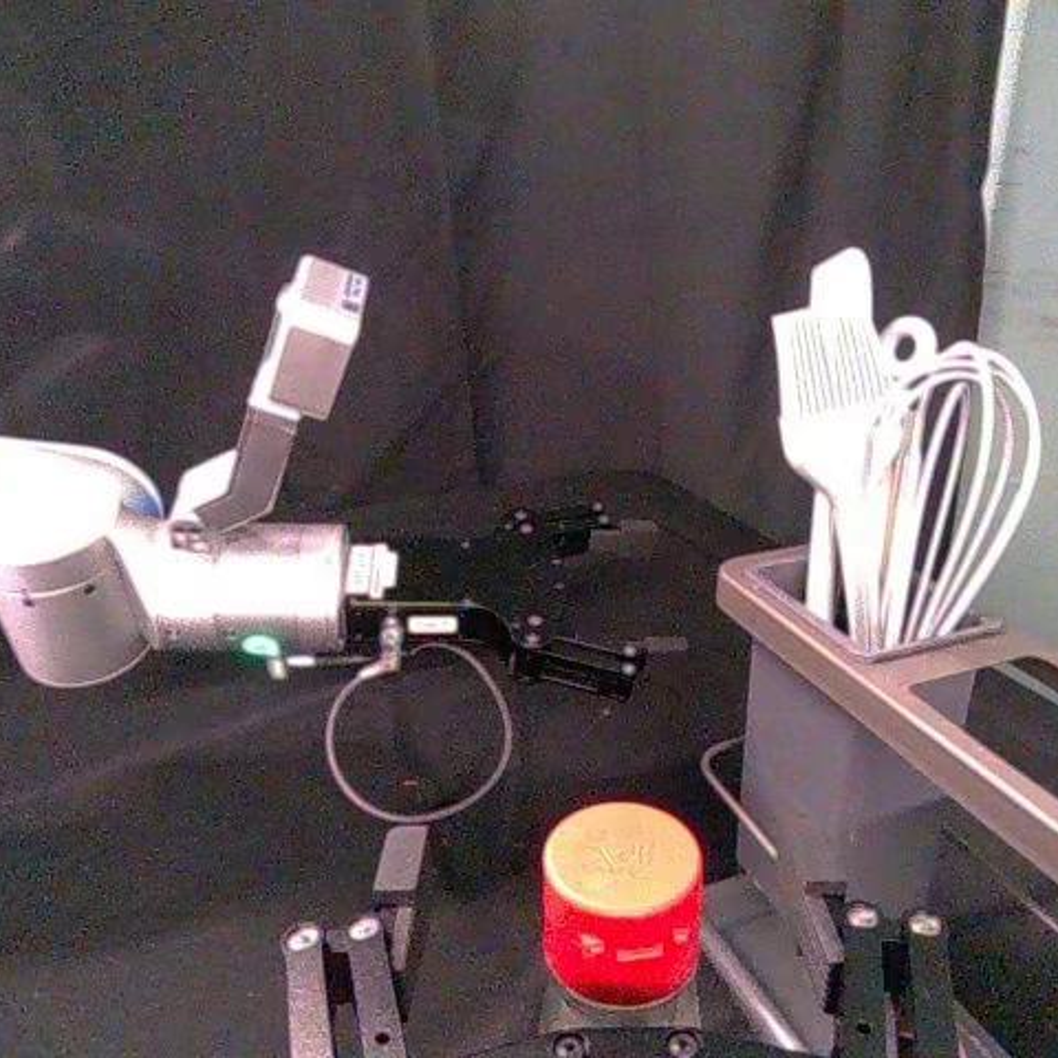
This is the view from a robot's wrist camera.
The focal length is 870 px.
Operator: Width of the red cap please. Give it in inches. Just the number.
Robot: 1.1
